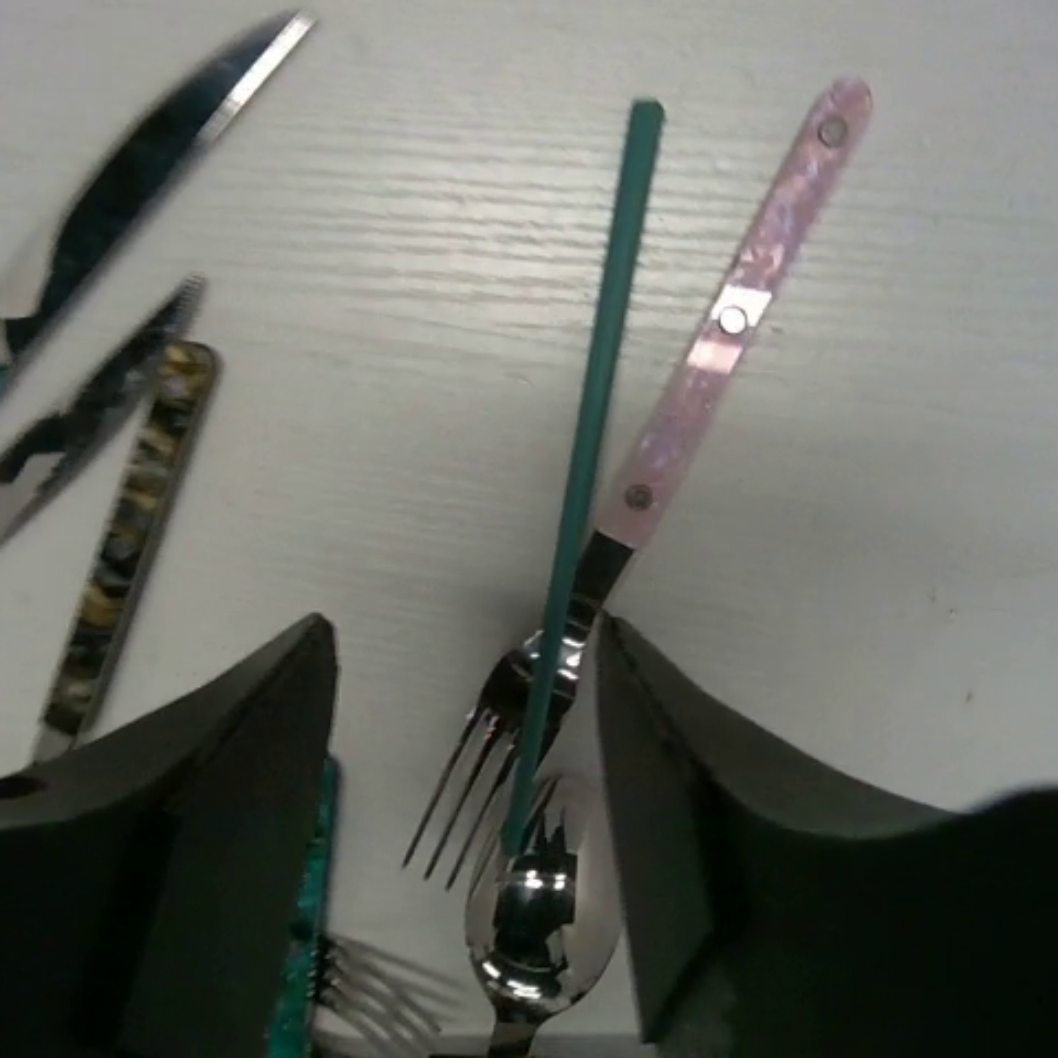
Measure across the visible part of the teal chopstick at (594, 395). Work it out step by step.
Real size ≈ 19.5 cm
Edges: (509, 854), (649, 100)
Size in pixels = √((649 - 509)² + (854 - 100)²) = 767 px
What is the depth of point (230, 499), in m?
0.230
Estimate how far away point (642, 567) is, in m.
0.222
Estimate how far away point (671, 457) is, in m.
0.215
